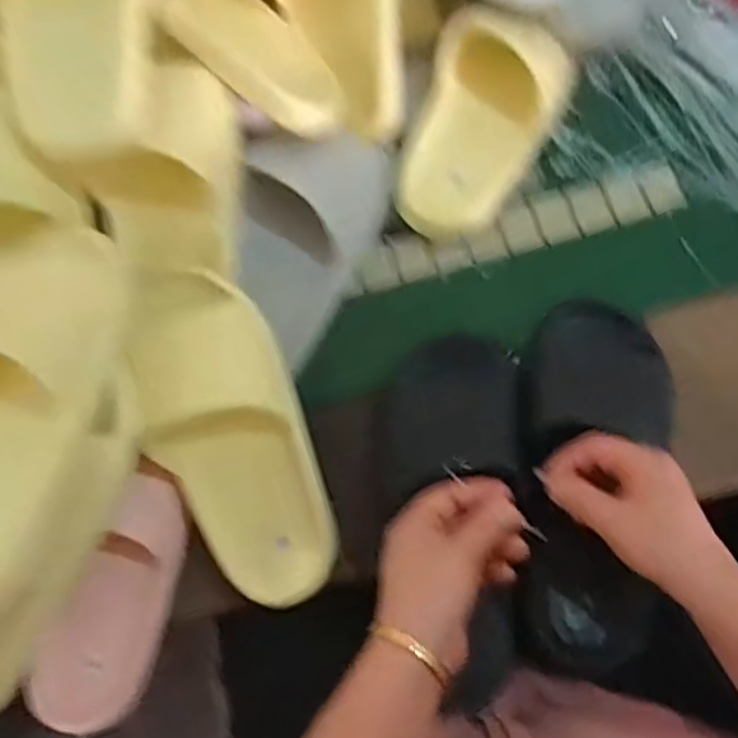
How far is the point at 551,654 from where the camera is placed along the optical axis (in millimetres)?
462

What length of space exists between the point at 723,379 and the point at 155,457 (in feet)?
1.393

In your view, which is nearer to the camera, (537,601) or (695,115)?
(537,601)

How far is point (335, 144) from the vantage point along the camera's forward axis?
0.582 m

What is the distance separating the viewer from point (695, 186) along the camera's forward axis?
1.907 ft

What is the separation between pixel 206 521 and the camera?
0.509 m

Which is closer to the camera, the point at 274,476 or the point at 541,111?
the point at 274,476

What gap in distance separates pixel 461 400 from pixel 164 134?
0.267 m

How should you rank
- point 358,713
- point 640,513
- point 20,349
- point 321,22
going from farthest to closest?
point 321,22
point 20,349
point 640,513
point 358,713

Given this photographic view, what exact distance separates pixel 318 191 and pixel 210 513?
0.863ft

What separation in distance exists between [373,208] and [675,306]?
0.255 metres

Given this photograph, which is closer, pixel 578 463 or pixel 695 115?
pixel 578 463

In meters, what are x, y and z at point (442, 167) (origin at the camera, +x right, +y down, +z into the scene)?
(0.060, -0.160, 0.587)

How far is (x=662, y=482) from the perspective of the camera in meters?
0.428

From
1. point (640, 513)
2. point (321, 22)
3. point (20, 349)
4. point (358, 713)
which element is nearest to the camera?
point (358, 713)

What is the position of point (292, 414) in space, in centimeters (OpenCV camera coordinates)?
(-5.3, 3.3, 51.4)

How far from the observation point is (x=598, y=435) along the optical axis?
17.86 inches

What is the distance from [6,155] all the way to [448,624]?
0.409 meters

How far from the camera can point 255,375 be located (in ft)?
1.677

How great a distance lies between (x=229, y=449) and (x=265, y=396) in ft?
0.144

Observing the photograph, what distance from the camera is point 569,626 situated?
0.467 meters

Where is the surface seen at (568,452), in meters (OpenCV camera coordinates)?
(0.130, 0.055, 0.455)

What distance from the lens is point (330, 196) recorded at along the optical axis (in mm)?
591
